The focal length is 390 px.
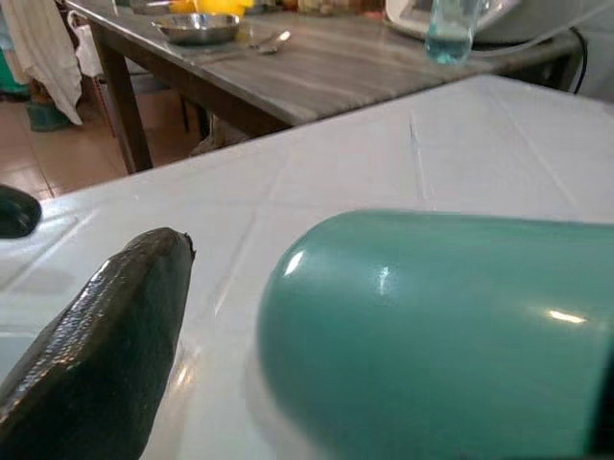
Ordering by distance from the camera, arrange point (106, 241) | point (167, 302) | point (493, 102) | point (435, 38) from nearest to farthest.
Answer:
point (167, 302), point (106, 241), point (493, 102), point (435, 38)

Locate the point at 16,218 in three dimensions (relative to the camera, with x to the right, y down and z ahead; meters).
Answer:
(-0.111, -0.003, 0.147)

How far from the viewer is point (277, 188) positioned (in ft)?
0.92

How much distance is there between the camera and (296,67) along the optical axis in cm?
55.6

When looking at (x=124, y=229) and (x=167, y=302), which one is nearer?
(x=167, y=302)

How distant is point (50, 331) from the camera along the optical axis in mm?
61

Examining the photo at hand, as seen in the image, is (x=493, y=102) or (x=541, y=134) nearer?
(x=541, y=134)

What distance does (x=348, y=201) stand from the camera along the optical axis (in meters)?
0.27

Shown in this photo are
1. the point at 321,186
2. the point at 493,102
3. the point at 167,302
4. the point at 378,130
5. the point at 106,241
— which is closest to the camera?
the point at 167,302

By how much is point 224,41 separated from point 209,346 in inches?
25.43

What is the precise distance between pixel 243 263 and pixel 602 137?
1.209 feet

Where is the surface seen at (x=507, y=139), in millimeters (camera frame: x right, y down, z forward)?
(189, -80, 361)

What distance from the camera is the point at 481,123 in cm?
39.4

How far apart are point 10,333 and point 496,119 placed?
1.434 ft

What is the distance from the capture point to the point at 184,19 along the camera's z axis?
0.79 meters

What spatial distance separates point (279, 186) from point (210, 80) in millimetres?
353

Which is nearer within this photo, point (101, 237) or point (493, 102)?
point (101, 237)

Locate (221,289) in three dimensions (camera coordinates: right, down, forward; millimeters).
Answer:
(-44, 33, 199)

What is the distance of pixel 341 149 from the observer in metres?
0.34

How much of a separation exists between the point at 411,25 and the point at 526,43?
0.23 metres

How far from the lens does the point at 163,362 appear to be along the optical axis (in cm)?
7.8

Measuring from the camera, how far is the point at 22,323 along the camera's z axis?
182 mm
